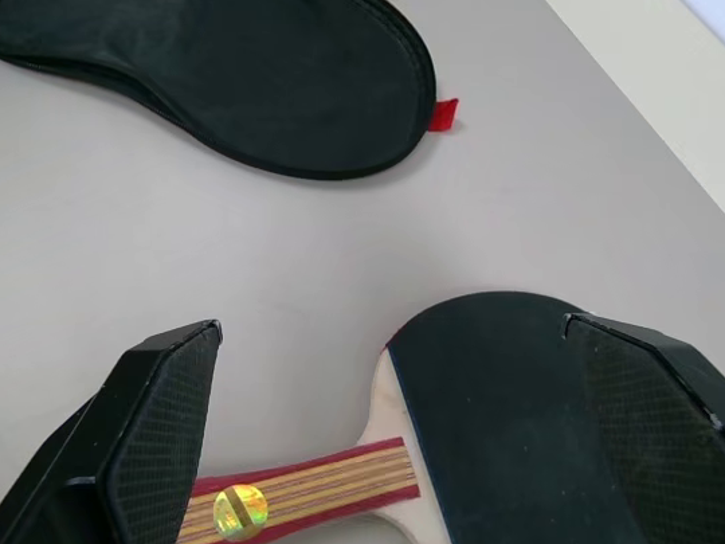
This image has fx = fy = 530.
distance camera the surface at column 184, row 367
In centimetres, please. Around 8.3 centimetres.
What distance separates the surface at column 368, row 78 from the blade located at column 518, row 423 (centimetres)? Roughly 22.9 centimetres in a straight line.
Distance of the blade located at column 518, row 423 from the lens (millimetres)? The depth is 249 millimetres.
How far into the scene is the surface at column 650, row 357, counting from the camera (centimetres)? The surface at column 650, row 357 sits about 8.0 centimetres away.
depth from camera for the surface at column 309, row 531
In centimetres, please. Around 20.8 centimetres.
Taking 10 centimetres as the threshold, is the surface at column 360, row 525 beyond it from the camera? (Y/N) Y
